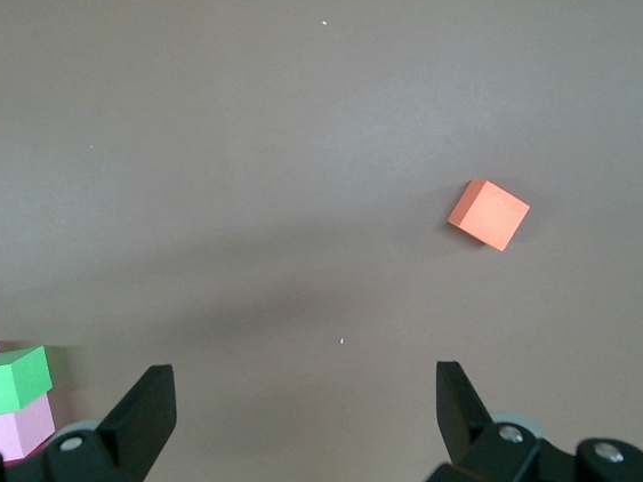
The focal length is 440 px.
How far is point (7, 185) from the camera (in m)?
0.57
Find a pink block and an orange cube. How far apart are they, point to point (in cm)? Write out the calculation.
Pink block: pixel (16, 433), depth ≈ 53.4 cm
Orange cube: pixel (488, 213), depth ≈ 50.3 cm
Difference across the image ≈ 62.4 cm
Depth difference = 53.4 − 50.3 = 3.1 cm
Straight-line distance = √(difference across the image² + depth difference²) = √(62.4² + 3.1²) = 62.5 cm
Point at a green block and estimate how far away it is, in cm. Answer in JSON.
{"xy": [3, 384], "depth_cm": 53.0}
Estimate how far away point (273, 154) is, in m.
0.56
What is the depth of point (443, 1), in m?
0.54
